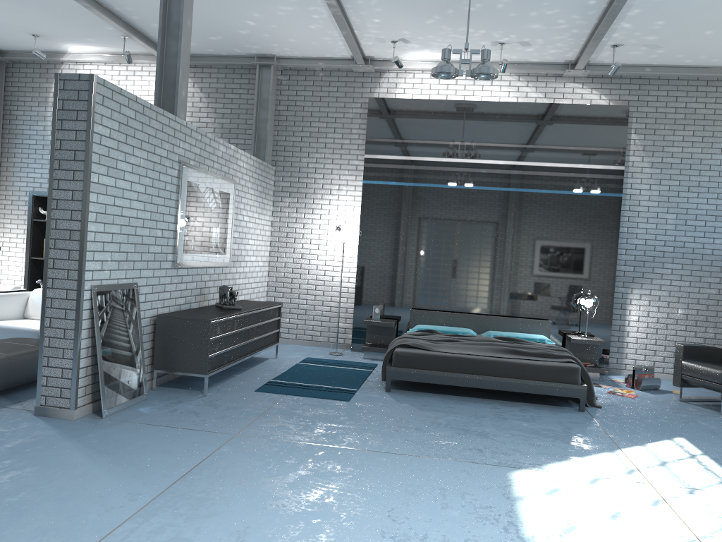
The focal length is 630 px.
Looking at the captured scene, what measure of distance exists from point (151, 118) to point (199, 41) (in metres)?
3.39

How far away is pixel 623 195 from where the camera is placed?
821 centimetres

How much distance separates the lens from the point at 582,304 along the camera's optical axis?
7.86 meters

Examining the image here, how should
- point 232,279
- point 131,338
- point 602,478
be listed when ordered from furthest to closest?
1. point 232,279
2. point 131,338
3. point 602,478

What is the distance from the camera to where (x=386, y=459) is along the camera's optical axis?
4161mm

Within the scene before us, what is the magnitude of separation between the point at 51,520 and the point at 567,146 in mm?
7236

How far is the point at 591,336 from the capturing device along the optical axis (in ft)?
26.1

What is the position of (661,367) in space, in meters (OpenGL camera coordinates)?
(3.93, -1.26, -8.17)

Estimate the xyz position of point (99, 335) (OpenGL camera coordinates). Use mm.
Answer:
(-1953, -482, -4675)

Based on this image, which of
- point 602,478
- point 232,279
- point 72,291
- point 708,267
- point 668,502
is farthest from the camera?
point 708,267

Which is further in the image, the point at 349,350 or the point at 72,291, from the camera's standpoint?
the point at 349,350

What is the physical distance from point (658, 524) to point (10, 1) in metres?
8.24

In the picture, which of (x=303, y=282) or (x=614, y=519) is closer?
(x=614, y=519)

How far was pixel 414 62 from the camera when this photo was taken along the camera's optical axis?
8.39 meters

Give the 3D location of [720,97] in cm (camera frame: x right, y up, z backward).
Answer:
(461, 223, -801)

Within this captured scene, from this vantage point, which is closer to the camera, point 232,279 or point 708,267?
point 232,279

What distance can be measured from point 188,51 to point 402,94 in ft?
11.4

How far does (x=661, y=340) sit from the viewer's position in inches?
321

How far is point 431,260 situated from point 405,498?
5.21m

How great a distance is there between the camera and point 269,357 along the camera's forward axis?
7728 mm

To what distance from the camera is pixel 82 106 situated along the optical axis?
177 inches

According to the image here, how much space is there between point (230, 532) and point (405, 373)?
3.40m

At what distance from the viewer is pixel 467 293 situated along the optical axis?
8390 mm
